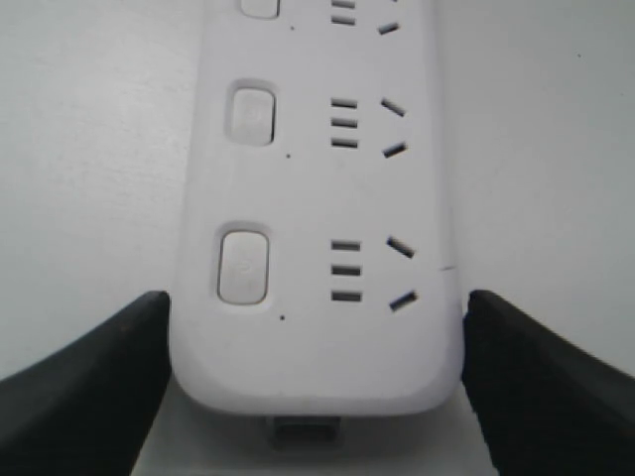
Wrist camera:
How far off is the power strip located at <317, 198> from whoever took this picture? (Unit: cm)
Approximately 12.5 centimeters
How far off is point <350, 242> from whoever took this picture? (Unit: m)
Approximately 0.122 meters
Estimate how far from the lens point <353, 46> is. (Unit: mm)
Approximately 144 millimeters
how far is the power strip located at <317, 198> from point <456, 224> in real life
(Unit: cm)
Approximately 5.8 centimeters
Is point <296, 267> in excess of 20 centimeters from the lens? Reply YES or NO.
NO
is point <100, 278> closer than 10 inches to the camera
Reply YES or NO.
YES
